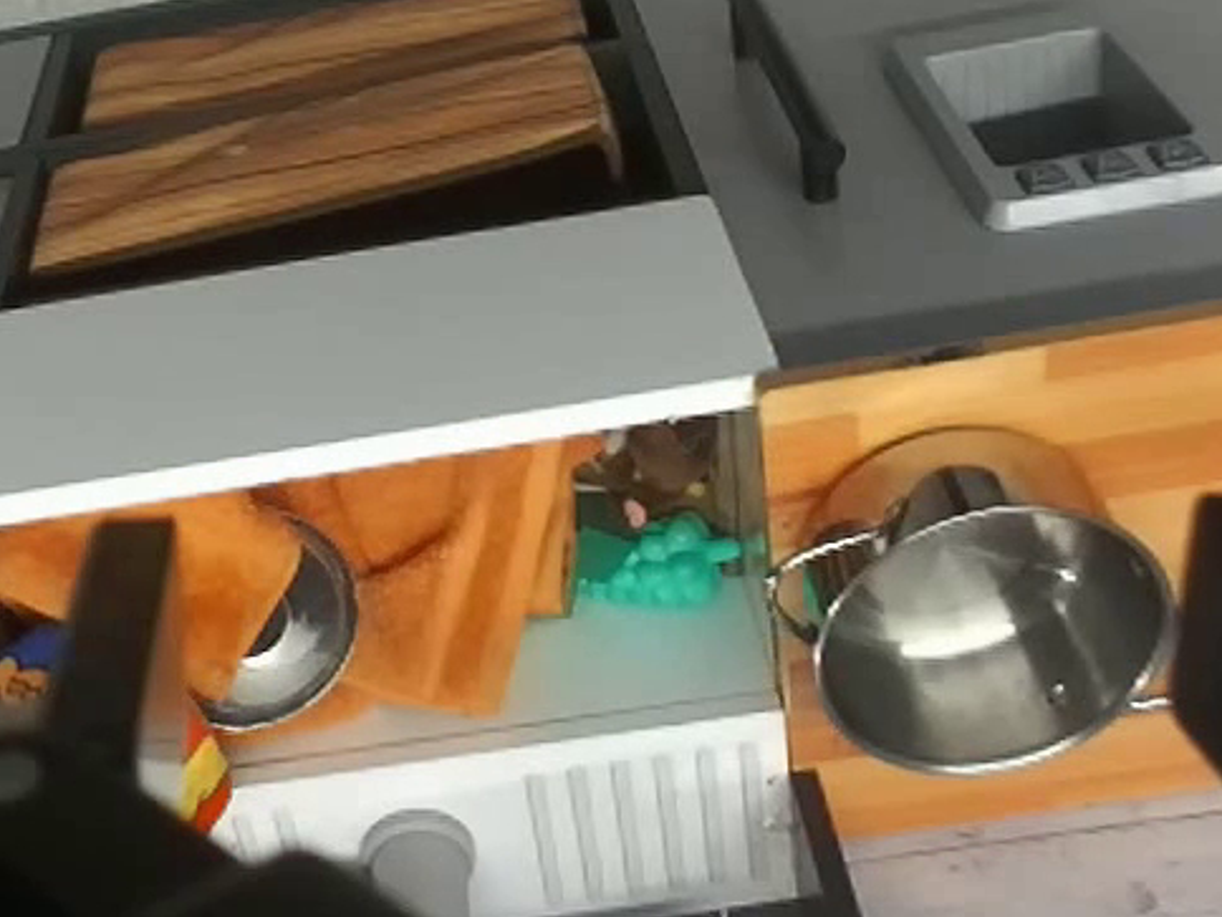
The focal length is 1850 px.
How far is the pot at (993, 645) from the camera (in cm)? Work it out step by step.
True span ≈ 14.5 cm
Opposite edges: (903, 440), (1043, 759)
Span in pixels = √((1043 - 903)² + (759 - 440)²) = 348 px
Distance from the camera = focal length × true span / span in pixels = 1850 × 14.5 / 348 = 77.1 cm
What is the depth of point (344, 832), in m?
0.84
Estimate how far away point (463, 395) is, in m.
0.75
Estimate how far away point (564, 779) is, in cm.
83.4
